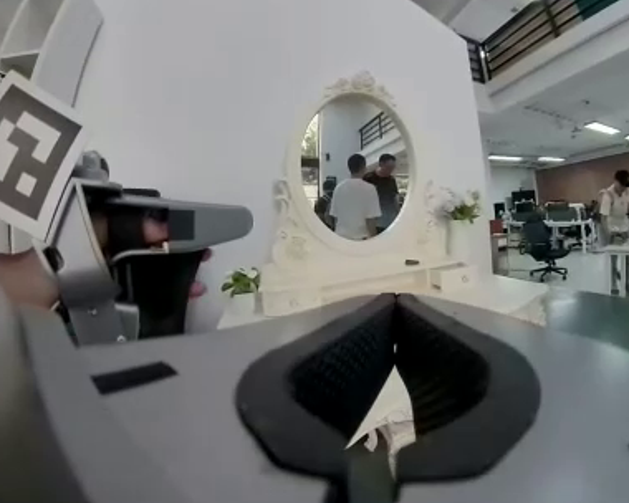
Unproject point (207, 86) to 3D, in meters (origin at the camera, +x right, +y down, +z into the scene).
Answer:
(-0.410, -0.528, 0.763)

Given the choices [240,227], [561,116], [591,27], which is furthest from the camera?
[561,116]

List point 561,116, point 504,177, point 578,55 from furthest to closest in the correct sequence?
1. point 504,177
2. point 561,116
3. point 578,55

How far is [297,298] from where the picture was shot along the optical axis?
2.543 ft

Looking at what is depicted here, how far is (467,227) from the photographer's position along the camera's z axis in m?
0.96

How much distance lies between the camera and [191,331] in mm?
868

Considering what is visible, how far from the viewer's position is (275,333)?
9.3 cm

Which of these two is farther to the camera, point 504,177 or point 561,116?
point 504,177

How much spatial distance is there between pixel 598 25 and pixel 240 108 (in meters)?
3.12

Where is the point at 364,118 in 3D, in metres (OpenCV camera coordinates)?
(0.178, -0.524, 0.883)

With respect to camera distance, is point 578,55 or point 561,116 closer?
point 578,55

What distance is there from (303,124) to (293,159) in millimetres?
130

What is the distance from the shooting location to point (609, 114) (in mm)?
1922

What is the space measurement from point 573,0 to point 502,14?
245.5cm

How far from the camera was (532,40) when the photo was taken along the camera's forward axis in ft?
5.07

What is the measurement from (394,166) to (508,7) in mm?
5230

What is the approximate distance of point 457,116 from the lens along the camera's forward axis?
93.3 cm

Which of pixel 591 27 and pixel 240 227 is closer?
pixel 240 227

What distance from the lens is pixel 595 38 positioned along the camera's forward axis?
74.2 centimetres

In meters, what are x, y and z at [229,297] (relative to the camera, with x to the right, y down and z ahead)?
(-0.253, 0.138, 0.794)

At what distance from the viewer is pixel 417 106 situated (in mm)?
879

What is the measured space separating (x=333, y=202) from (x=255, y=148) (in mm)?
331

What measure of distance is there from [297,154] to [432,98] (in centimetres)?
68.9
